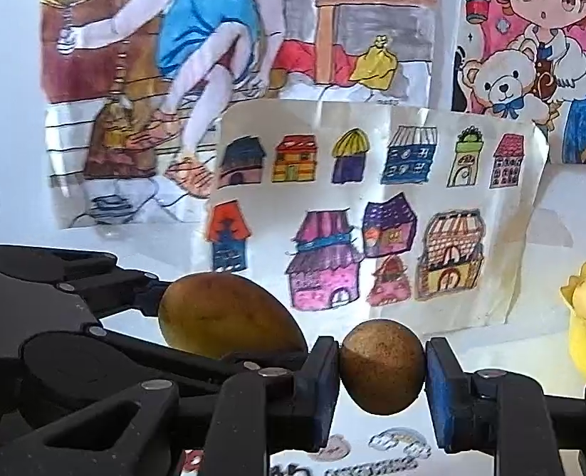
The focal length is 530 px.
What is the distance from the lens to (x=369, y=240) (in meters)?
0.54

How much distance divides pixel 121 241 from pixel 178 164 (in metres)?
0.10

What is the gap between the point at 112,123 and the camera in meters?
0.47

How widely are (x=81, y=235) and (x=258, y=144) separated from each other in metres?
0.20

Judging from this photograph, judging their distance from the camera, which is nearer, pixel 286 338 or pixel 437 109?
pixel 286 338

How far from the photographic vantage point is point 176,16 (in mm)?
437

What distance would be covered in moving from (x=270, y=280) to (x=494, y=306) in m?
0.28

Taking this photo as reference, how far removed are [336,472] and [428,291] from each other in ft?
0.76

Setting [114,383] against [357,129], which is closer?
[114,383]

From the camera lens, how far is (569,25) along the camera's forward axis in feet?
1.61

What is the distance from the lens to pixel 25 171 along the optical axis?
0.47m

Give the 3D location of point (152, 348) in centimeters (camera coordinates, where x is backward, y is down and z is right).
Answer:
(-18.9, 4.0, -5.2)

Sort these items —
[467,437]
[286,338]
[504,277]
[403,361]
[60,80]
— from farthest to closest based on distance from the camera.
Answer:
[504,277]
[60,80]
[286,338]
[403,361]
[467,437]

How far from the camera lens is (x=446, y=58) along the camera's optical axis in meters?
0.49

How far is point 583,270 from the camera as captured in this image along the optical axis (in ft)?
1.96

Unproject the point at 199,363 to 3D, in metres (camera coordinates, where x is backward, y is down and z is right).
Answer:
(-0.190, 0.045, -0.035)

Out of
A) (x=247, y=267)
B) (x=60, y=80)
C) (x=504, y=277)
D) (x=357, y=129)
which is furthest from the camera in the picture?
(x=504, y=277)

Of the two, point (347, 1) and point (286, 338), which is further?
point (347, 1)

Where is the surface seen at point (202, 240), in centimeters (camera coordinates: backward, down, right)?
(-52.5, 0.2, -9.0)

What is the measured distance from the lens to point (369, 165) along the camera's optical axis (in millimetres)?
514

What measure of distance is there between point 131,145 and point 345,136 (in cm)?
20.3

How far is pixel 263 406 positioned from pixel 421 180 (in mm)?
474

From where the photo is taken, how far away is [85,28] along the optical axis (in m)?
0.43
